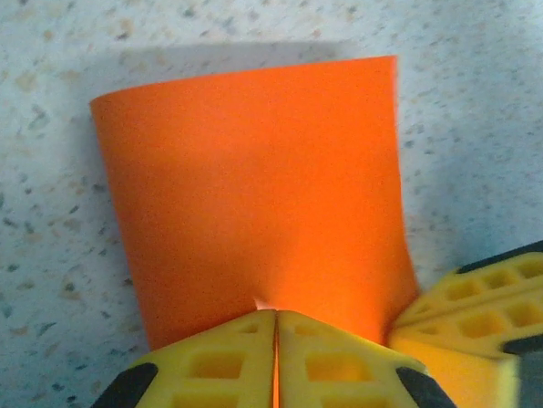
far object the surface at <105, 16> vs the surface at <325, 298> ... surface at <325, 298>
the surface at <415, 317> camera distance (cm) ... 12.1
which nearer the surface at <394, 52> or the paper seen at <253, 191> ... paper seen at <253, 191>
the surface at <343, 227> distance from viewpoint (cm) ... 11.3
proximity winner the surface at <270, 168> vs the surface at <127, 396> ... surface at <127, 396>
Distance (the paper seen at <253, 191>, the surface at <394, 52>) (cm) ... 8.9
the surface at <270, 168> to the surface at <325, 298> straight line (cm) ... 4.4
